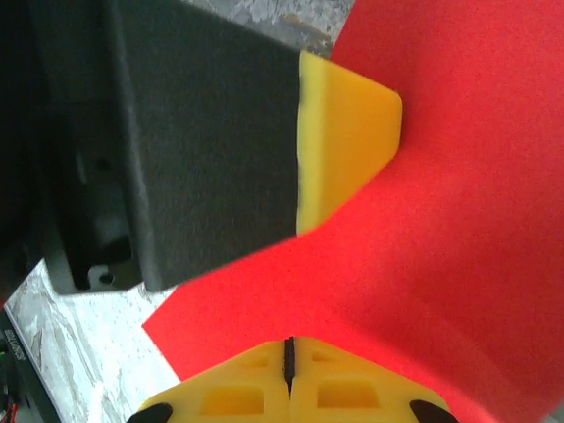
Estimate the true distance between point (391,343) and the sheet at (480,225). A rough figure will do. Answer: 4 centimetres
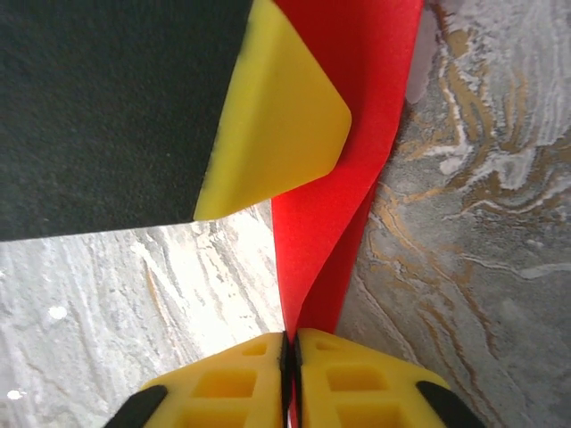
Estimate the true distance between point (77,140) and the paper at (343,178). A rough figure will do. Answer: 6 centimetres
